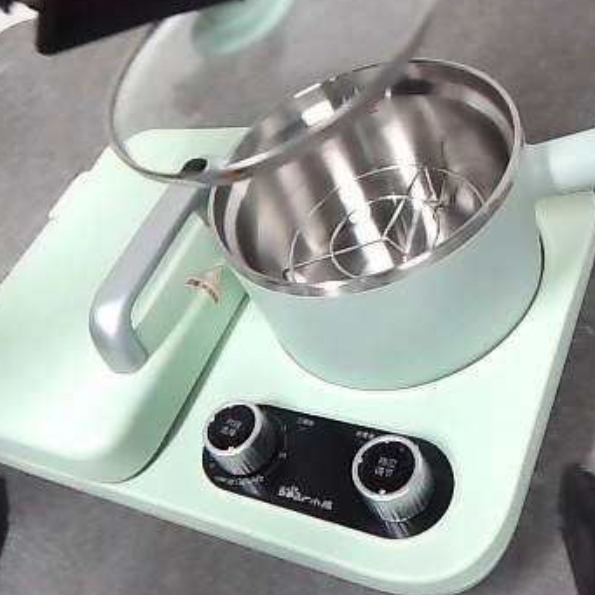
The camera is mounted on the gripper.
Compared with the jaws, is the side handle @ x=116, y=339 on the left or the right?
Left
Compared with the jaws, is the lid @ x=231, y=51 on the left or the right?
Left
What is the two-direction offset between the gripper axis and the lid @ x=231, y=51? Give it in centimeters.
Left 2.5 cm / up 4.9 cm
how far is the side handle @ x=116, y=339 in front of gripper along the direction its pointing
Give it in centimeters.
Approximately 27.4 cm
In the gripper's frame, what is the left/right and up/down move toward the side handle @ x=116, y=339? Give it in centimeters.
Left 8.8 cm / down 9.3 cm
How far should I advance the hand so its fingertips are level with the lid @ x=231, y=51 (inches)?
Approximately 11.5 in
